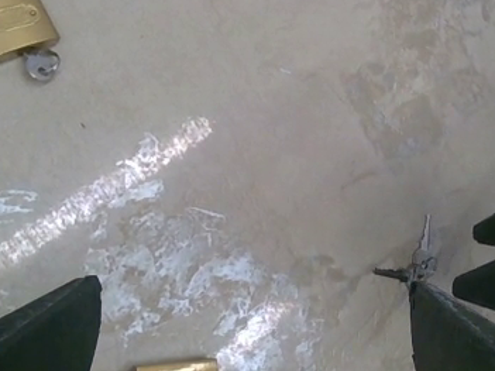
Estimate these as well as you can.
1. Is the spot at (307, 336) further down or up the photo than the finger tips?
down
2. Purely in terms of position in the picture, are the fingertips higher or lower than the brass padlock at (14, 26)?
lower
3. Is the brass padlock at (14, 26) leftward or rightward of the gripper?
left
